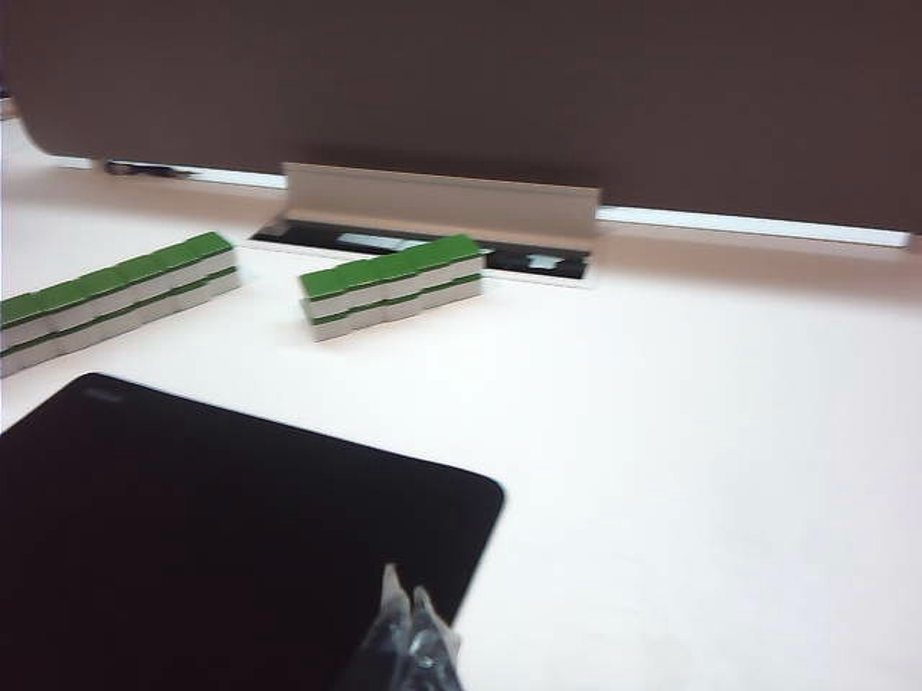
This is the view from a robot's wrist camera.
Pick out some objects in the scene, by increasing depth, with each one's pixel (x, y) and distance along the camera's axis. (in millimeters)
black tablet: [151, 540]; 395 mm
green and white block: [38, 327]; 538 mm
green and white block: [360, 294]; 562 mm
dark brown panel: [788, 110]; 606 mm

